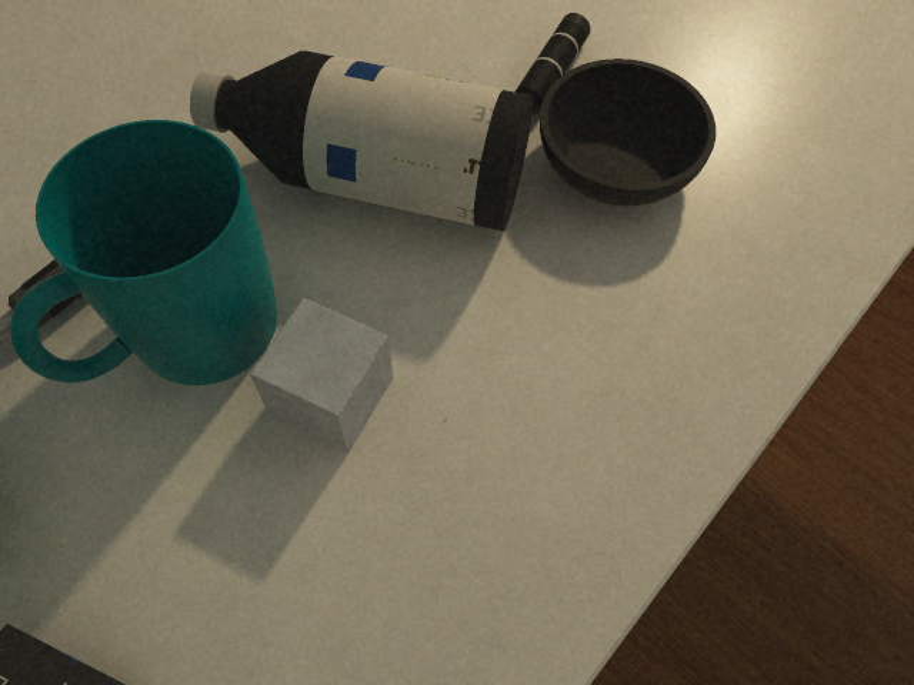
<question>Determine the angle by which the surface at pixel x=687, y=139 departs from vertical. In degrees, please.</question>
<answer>Approximately 31 degrees</answer>
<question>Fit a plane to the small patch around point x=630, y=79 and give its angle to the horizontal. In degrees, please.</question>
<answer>Approximately 77 degrees</answer>
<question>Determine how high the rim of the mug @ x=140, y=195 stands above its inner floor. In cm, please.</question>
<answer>Approximately 9.6 cm</answer>
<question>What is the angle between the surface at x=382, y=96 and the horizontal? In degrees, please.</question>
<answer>Approximately 8 degrees</answer>
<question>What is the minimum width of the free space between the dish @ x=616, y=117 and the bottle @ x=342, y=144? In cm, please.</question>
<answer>Approximately 0.5 cm</answer>
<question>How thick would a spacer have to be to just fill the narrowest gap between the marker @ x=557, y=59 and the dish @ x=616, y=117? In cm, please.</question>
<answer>Approximately 1.0 cm</answer>
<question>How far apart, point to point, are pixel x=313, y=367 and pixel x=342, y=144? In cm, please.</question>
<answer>Approximately 11.5 cm</answer>
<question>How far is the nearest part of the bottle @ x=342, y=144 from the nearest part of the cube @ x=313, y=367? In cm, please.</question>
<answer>Approximately 7.3 cm</answer>
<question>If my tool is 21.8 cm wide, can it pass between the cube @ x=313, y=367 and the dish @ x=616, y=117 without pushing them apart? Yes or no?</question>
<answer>No</answer>
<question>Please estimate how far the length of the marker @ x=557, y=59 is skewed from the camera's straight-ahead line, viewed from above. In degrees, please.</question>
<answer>Approximately 25 degrees</answer>
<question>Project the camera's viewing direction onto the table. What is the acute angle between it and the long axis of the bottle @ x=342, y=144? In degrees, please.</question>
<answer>Approximately 77 degrees</answer>
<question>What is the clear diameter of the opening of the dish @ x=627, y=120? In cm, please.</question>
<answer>Approximately 8.6 cm</answer>
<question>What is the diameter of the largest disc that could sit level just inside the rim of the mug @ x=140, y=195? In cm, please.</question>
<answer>Approximately 7.7 cm</answer>
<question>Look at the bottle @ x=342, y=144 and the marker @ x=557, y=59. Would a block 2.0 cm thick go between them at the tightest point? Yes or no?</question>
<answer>No</answer>
